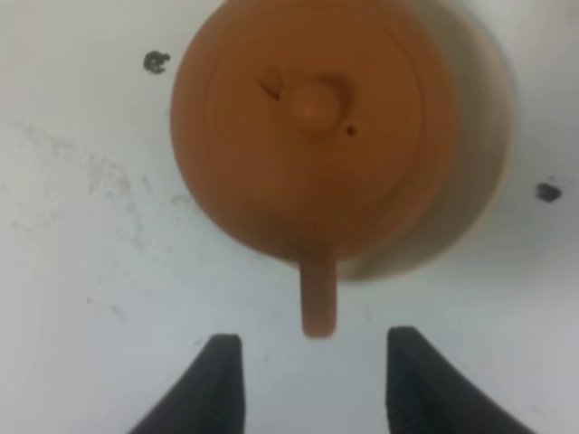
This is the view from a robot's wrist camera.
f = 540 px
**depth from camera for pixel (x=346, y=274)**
Somewhere near 8 in.

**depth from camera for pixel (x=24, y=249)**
Somewhere near 9 in.

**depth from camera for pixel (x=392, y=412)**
Somewhere near 4 in.

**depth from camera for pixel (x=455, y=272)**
Somewhere near 8 in.

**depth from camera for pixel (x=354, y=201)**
Somewhere near 6 in.

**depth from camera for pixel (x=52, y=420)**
Somewhere near 9 in.

